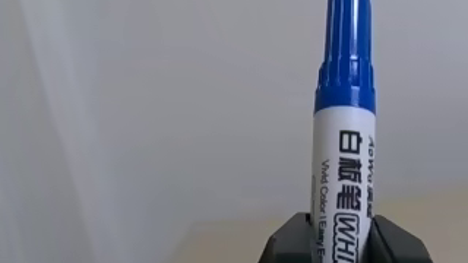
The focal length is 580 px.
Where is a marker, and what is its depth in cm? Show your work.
Pixel: (342, 122)
Edge pixels: (314, 225), (369, 227)
Size in the image = sqrt((369 - 314)**2 + (227 - 225)**2) = 55 px
Real size ~ 1.1 cm
Distance from the camera = focal length * real size / size in the image = 580 * 1.1 / 55 = 11.6 cm
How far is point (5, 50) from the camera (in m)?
0.927
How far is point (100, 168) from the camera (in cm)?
99.5
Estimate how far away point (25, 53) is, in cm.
93.8
